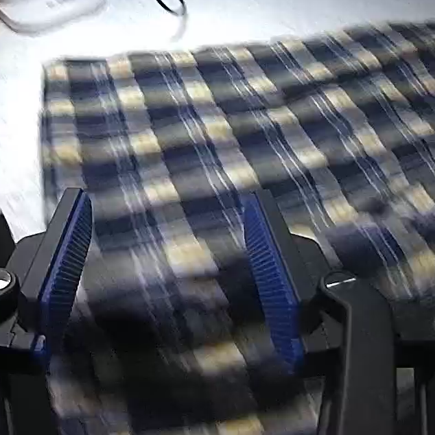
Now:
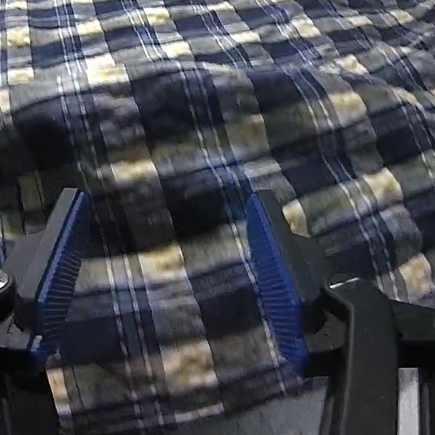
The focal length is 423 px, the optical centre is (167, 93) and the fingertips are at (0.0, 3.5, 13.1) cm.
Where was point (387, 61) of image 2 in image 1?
out of view
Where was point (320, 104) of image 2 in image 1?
[400, 271]
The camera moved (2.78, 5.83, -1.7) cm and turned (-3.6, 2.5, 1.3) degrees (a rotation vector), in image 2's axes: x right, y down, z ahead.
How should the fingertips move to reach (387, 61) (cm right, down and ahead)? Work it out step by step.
Same point in image 1: out of view, so can't triangulate
Depth by eye ≈ 22.3 cm
Right of the camera ≈ 12.9 cm
Down from the camera ≈ -1.9 cm
From the fingertips = (right, down, depth) − fingertips = (12.9, -1.9, 22.3) − (0.0, 3.5, 13.1) = (12.9, -5.4, 9.2) cm
Is that point where the fingertips would close? no
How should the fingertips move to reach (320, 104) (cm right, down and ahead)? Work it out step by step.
Same point in image 1: (400, 271)
Lens distortion: too large to triangulate
Depth by eye ≈ 17.2 cm
Right of the camera ≈ 6.5 cm
Down from the camera ≈ 0.5 cm
From the fingertips = (right, down, depth) − fingertips = (6.5, 0.5, 17.2) − (0.0, 3.5, 13.1) = (6.5, -3.0, 4.1) cm
Is that point where the fingertips would close? no
